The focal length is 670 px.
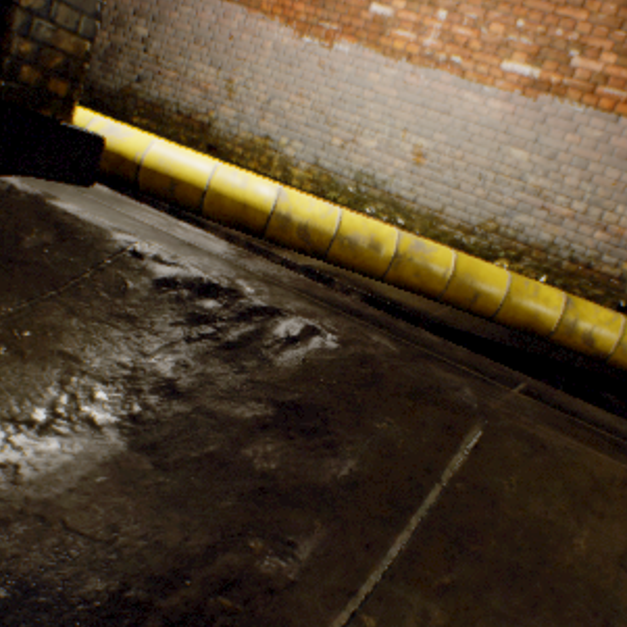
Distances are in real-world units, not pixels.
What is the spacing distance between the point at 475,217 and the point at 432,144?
90 cm

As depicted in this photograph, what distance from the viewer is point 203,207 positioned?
16.0 feet

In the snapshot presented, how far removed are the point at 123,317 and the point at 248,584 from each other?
1.00 m

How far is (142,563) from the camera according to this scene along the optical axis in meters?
1.16

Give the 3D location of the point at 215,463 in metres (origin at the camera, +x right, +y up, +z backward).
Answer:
(-0.22, -0.35, -1.50)

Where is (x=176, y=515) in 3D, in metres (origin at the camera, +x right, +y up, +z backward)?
(-0.28, -0.41, -1.31)

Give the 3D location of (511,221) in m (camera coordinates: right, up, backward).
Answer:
(1.98, 0.88, -6.78)

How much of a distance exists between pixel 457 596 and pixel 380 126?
6601mm

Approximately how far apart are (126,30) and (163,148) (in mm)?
4774

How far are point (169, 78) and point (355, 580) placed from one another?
823cm

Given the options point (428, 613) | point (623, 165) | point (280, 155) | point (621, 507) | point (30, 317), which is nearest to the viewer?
point (428, 613)

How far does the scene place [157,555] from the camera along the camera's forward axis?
46.9 inches

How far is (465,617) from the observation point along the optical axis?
4.08 feet

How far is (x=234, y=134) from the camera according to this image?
8164 mm

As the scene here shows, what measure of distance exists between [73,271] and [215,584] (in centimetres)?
125

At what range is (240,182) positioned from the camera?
4.85 m

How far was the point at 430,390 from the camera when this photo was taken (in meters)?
1.80

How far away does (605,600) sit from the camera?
133cm

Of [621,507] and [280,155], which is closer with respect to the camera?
[621,507]

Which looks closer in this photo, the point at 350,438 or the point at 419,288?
the point at 350,438

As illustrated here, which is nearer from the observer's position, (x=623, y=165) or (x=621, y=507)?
(x=621, y=507)

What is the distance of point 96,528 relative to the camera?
1217mm

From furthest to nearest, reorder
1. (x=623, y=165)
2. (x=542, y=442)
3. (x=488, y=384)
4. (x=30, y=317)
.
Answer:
(x=623, y=165), (x=488, y=384), (x=30, y=317), (x=542, y=442)
